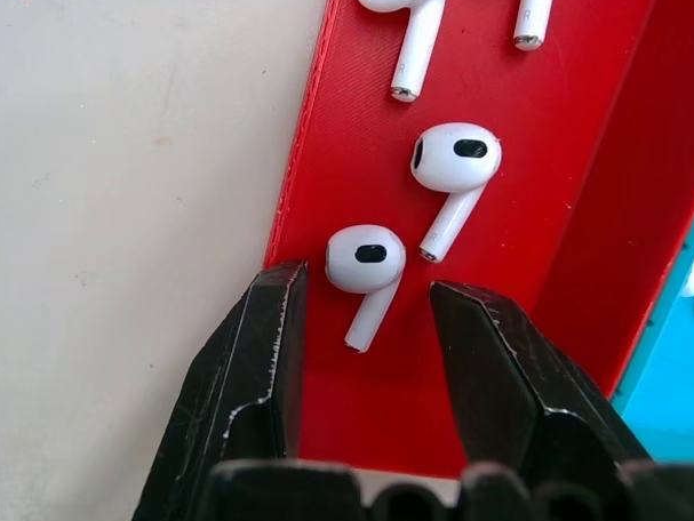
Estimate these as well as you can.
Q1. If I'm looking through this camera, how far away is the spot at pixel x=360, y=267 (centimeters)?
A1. 9.3 centimeters

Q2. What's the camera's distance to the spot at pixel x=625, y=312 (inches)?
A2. 3.5 inches

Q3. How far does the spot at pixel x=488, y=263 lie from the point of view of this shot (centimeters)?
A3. 10.9 centimeters

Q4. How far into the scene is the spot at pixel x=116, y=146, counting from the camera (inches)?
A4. 3.7 inches

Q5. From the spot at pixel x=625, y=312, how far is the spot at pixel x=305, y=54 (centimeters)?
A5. 8.3 centimeters

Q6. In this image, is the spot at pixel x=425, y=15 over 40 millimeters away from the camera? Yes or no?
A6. yes

